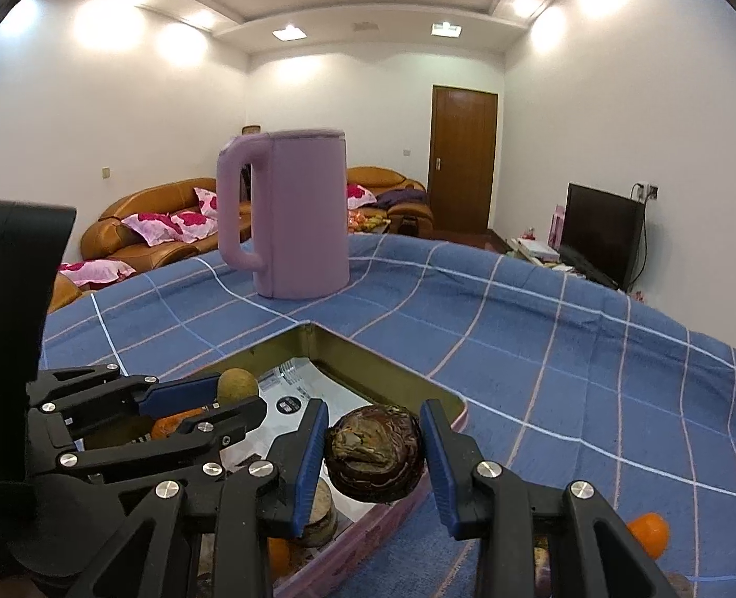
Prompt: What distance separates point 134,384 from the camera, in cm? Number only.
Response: 12.4

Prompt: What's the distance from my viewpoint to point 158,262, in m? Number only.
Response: 1.660

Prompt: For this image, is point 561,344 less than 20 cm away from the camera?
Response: nope

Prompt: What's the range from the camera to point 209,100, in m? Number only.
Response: 3.022

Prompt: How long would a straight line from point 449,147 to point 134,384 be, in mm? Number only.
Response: 4380

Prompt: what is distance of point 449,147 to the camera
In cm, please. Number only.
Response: 380.9

